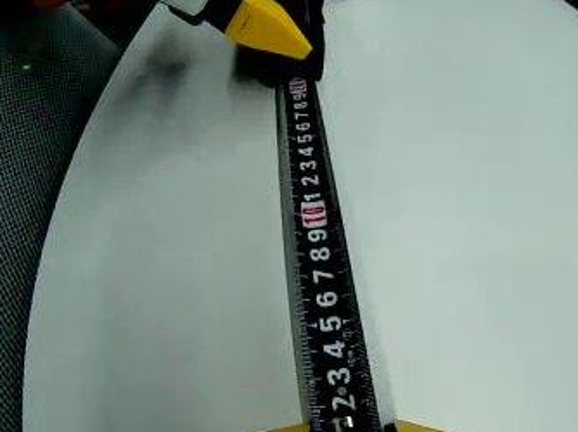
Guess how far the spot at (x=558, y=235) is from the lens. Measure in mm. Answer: Approximately 140mm.
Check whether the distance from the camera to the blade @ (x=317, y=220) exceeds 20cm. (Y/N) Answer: N.
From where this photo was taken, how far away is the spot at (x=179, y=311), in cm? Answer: Approximately 15.6cm.
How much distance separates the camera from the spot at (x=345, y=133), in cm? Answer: Approximately 19.5cm.
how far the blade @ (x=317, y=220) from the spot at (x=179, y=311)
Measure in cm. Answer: Approximately 7.4cm.
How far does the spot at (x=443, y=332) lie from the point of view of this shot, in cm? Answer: Approximately 13.0cm.
